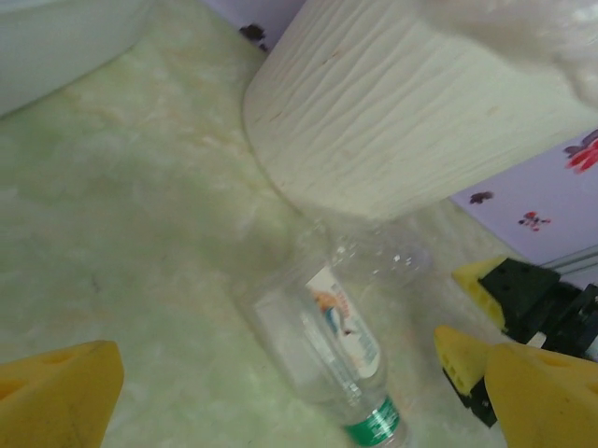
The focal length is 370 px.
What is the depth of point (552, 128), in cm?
24.4
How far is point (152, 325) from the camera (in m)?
0.223
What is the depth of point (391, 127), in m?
0.264
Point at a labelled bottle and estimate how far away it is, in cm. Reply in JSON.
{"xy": [306, 321], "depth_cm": 22.9}
